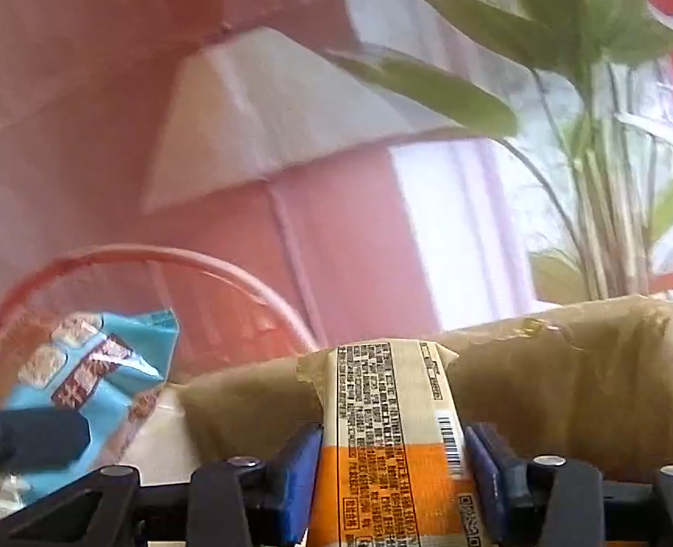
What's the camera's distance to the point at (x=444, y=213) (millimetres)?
approx. 499 mm
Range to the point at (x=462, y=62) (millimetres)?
approx. 462 mm
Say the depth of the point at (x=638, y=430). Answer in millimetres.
approx. 249 mm
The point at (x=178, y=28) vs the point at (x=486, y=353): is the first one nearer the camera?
no
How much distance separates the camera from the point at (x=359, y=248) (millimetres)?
approx. 510 mm
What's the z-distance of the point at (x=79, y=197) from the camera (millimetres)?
approx. 496 mm
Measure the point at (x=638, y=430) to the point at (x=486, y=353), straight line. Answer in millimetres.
approx. 87 mm
